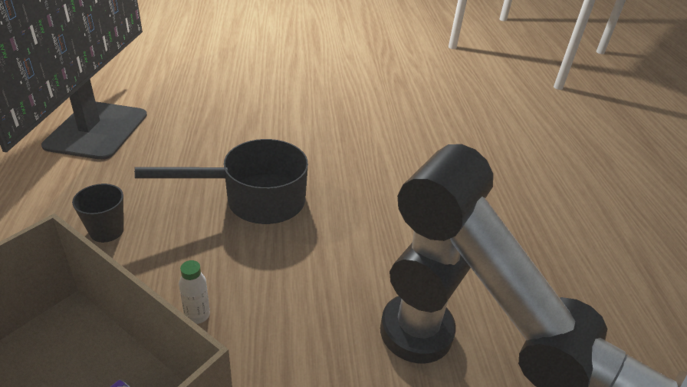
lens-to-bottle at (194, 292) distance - 85 cm
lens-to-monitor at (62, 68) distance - 113 cm
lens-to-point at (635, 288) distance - 104 cm
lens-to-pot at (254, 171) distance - 121 cm
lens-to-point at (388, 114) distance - 148 cm
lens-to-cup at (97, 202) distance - 105 cm
